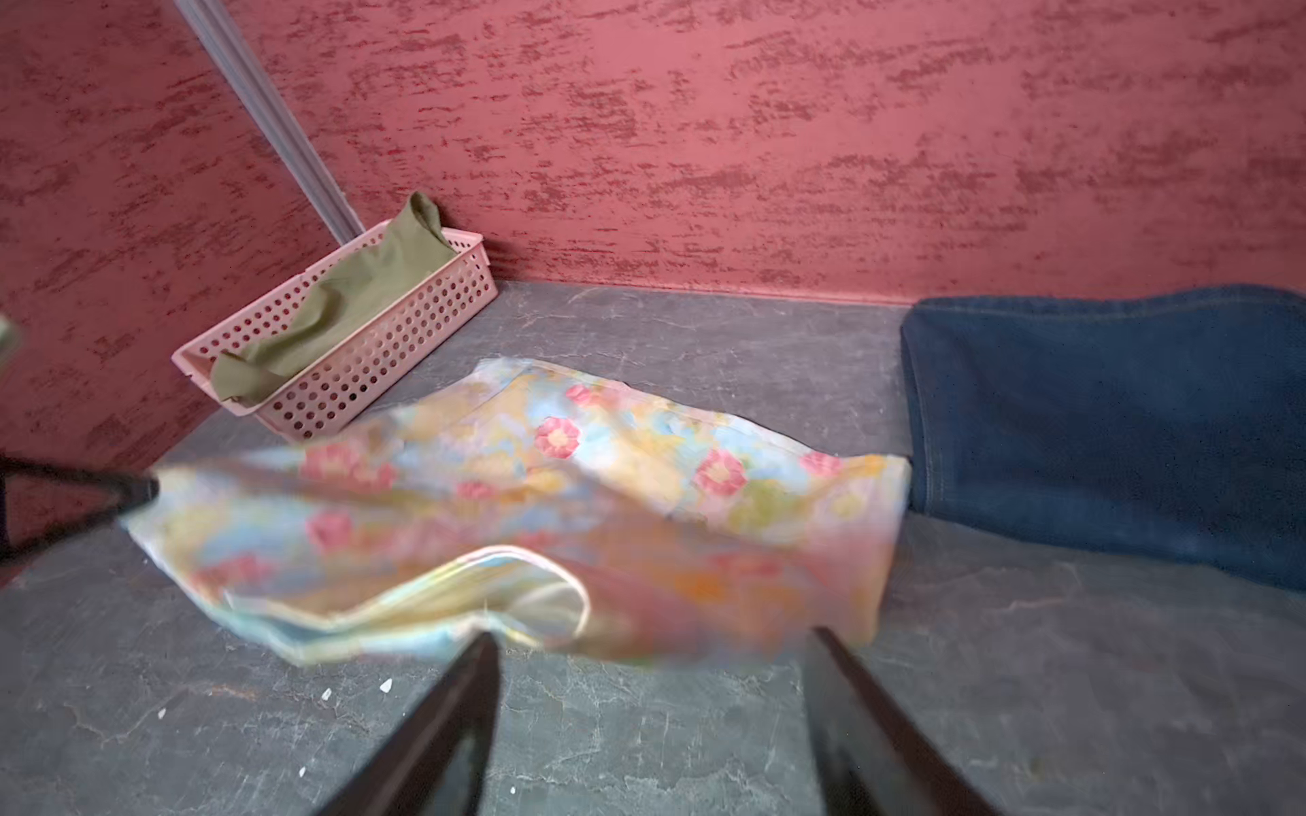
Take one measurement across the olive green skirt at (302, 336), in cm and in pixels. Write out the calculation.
Real span ≈ 34.8 cm
Edges: (228, 400), (440, 220)
Span in pixels = √((440 − 228)² + (400 − 220)²) = 278 px
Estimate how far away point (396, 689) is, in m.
0.33
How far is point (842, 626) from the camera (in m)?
0.28
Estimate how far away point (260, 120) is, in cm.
68.1
